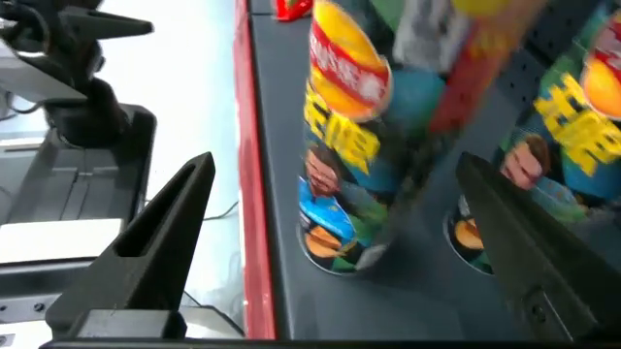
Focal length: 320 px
In this picture, how far from the camera is pixel (212, 275)?
113.1 cm
Is pixel (600, 315) located more distant from the camera compared to pixel (102, 217)?
no
Please give distance of pixel (428, 227) from pixel (512, 234).
17.6 cm
For the log: distance between pixel (600, 315) and pixel (212, 275)?
119.0 cm
Find the distance between pixel (452, 87) and the camera.
10.2 cm
What's the range from the camera to pixel (428, 227)?
25.9 cm
